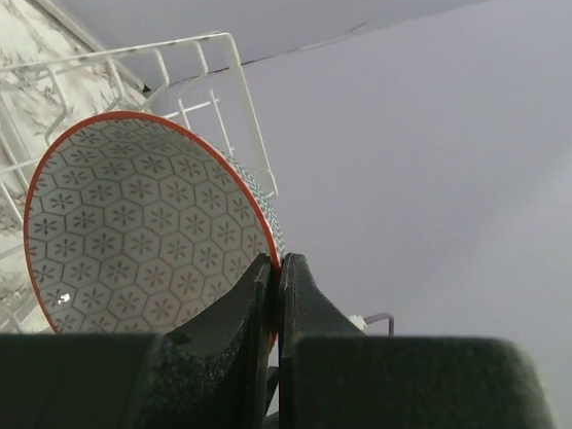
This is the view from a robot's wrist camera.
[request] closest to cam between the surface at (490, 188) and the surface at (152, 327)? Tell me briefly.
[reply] The surface at (152, 327) is closest.
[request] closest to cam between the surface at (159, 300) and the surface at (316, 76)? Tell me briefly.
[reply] The surface at (159, 300) is closest.
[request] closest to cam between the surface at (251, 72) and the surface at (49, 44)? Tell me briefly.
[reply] The surface at (49, 44) is closest.
